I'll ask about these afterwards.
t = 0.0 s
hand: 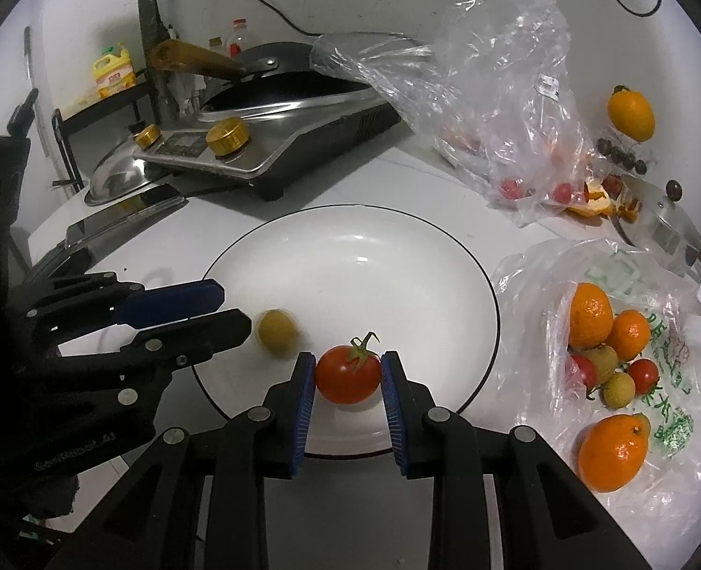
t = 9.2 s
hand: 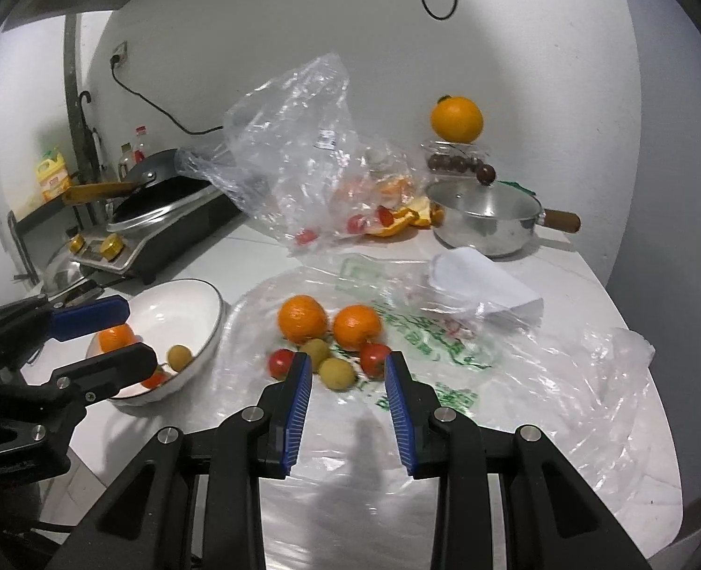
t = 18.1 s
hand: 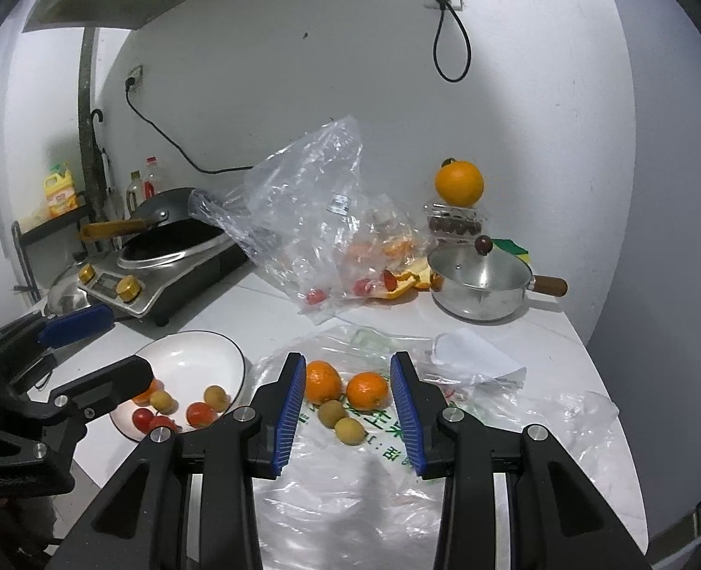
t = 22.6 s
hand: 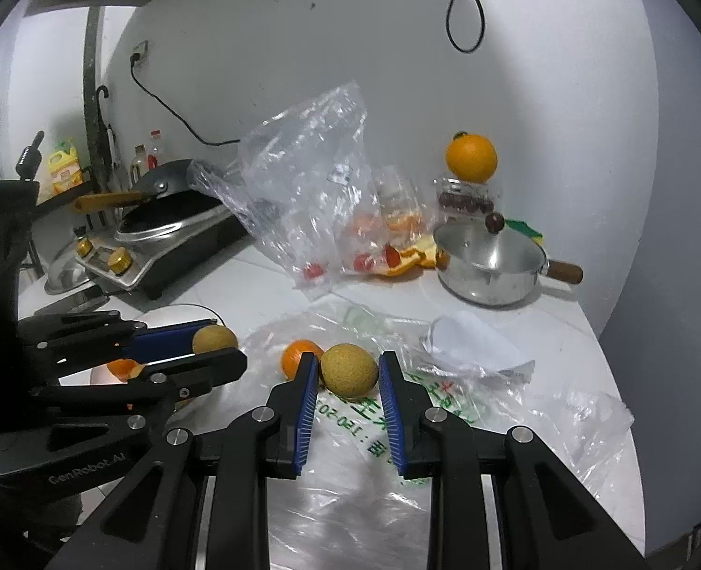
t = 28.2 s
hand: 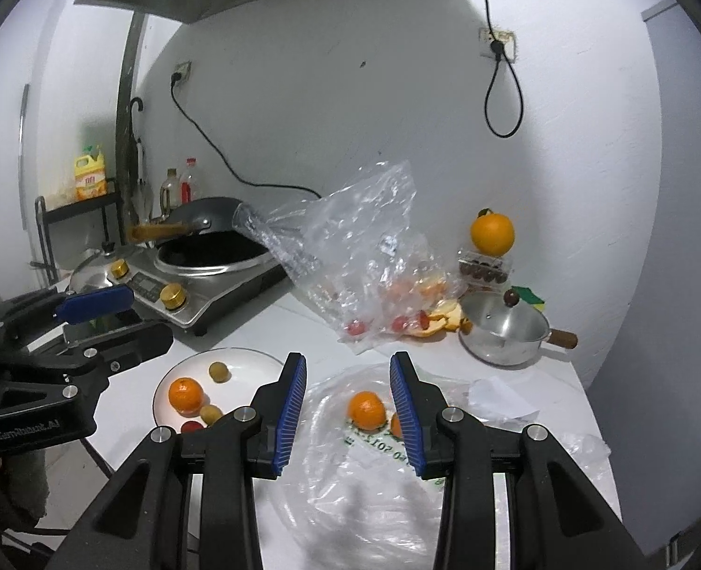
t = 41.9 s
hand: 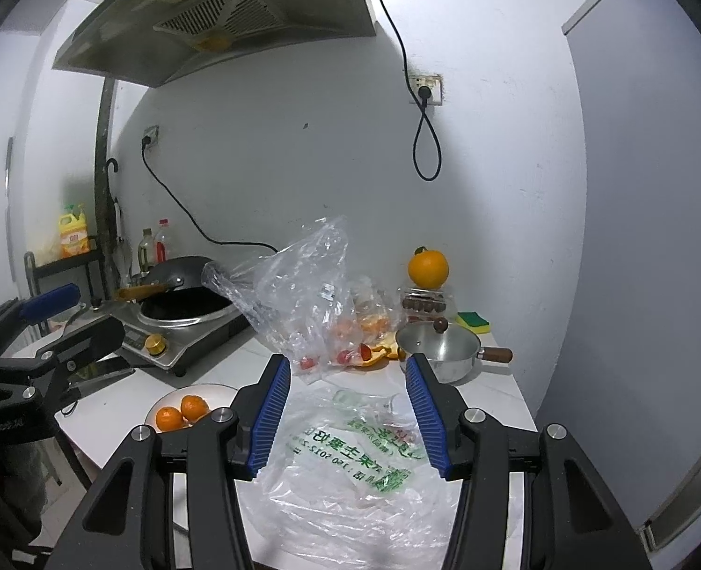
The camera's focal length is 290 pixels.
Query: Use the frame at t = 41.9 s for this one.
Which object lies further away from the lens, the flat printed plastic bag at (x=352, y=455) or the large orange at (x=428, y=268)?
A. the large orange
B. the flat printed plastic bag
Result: A.
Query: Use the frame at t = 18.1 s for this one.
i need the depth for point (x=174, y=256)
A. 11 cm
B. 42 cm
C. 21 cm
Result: B.
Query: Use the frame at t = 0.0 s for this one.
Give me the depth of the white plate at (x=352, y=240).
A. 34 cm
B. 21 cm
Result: B.
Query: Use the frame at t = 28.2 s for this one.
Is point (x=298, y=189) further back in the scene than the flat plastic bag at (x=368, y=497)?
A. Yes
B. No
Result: A.
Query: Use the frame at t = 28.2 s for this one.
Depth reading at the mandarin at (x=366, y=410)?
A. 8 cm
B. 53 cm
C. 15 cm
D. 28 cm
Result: D.
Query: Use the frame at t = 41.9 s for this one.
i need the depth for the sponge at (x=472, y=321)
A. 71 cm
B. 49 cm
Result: A.
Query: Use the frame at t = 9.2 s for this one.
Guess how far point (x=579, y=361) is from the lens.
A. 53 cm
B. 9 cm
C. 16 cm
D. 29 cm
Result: C.
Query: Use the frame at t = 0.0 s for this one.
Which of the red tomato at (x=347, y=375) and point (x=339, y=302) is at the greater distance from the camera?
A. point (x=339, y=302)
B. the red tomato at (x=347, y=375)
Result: A.
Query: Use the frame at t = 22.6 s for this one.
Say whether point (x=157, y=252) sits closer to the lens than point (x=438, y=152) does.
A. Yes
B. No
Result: A.
